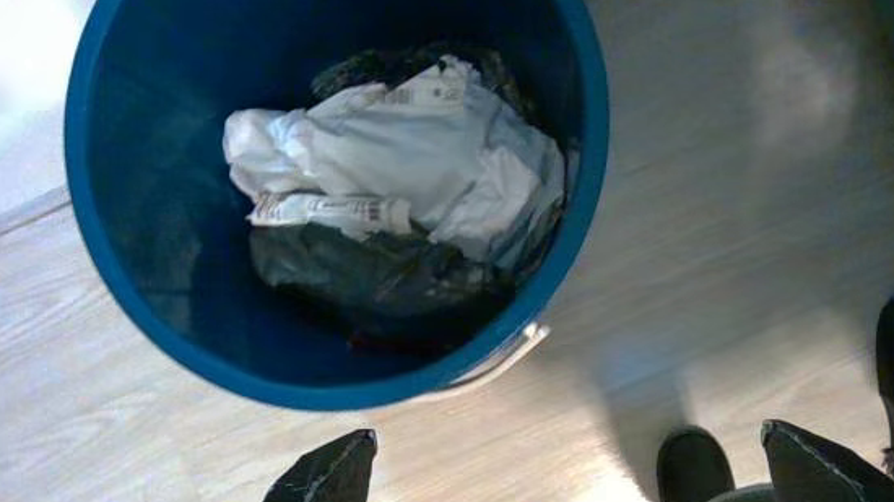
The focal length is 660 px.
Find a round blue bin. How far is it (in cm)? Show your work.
Location: (145, 322)
Edge pixels: (67, 183), (603, 183)
Span in pixels = 603 - 67 = 536 px
Physical span ≈ 30.8 cm
Distance = focal length * physical span / span in pixels = 660 * 30.8 / 536 = 37.9 cm
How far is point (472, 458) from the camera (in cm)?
64.6
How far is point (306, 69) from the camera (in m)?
0.556
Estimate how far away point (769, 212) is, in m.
0.623
